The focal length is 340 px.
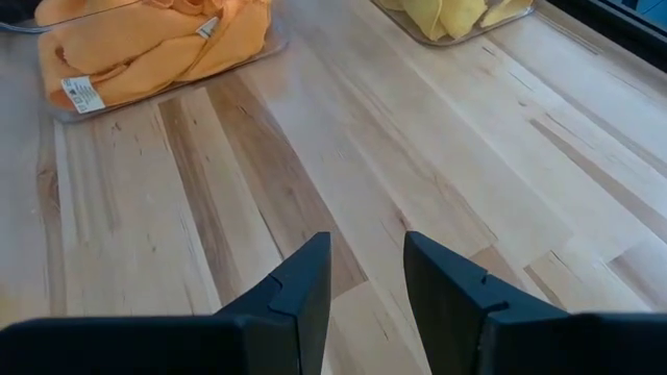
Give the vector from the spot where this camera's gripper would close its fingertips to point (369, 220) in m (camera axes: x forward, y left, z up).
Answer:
(0.127, -0.009, -0.004)

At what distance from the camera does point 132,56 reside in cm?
28.2

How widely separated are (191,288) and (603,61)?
1.295 feet

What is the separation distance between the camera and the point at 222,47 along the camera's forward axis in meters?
0.287

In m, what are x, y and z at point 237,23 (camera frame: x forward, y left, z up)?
(0.275, 0.085, 0.135)

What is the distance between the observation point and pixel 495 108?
285 millimetres

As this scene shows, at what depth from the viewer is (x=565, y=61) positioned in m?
0.312

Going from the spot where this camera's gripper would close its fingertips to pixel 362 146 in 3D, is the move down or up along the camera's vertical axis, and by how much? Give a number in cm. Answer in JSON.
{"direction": "up", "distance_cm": 5.2}

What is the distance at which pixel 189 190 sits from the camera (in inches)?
10.09

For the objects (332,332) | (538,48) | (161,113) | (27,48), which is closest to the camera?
(332,332)

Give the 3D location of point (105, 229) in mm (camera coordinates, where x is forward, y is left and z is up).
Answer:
(242, 170, -30)

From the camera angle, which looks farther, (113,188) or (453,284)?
(113,188)

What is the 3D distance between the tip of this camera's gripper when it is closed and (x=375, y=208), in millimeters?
132

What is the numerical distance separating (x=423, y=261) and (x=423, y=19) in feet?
0.988

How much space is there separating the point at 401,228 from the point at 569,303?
0.108m

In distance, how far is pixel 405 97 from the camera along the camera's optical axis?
29.7 centimetres

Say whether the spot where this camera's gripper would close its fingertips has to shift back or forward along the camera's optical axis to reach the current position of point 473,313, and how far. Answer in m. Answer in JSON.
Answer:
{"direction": "back", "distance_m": 0.047}

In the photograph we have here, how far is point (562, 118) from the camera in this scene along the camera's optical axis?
0.905 ft

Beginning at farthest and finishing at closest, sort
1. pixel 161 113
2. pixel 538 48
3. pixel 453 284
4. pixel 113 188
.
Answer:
pixel 538 48, pixel 161 113, pixel 113 188, pixel 453 284

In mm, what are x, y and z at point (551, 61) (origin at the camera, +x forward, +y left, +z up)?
(313, -196, 118)

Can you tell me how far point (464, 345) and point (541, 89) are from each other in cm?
29.9

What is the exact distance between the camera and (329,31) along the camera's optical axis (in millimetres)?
353

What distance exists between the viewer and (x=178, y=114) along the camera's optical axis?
11.81 inches

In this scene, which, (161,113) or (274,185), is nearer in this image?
(274,185)

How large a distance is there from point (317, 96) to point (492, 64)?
167mm

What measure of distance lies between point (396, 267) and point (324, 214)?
0.202 feet

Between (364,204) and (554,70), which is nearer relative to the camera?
(364,204)
